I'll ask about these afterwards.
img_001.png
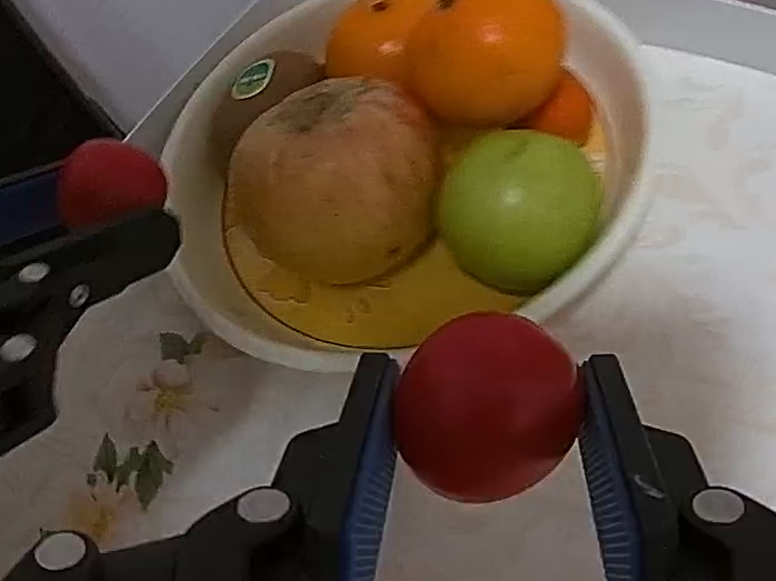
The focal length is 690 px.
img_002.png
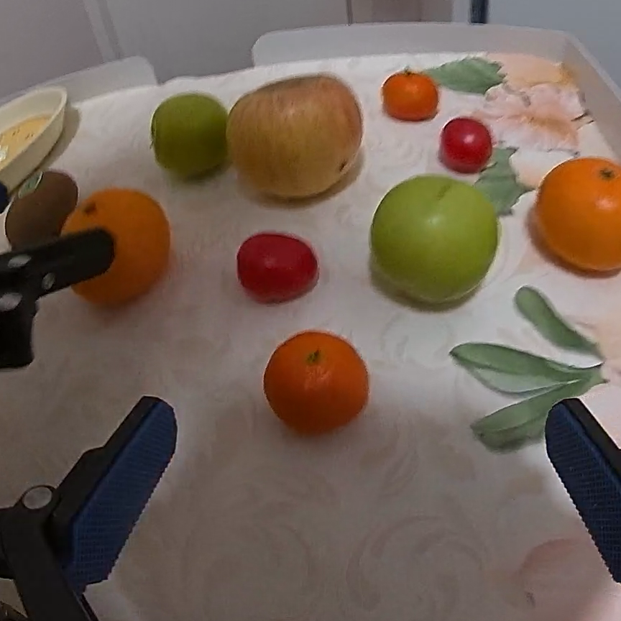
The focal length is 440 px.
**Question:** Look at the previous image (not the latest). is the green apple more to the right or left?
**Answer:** right

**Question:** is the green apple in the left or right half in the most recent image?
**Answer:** right

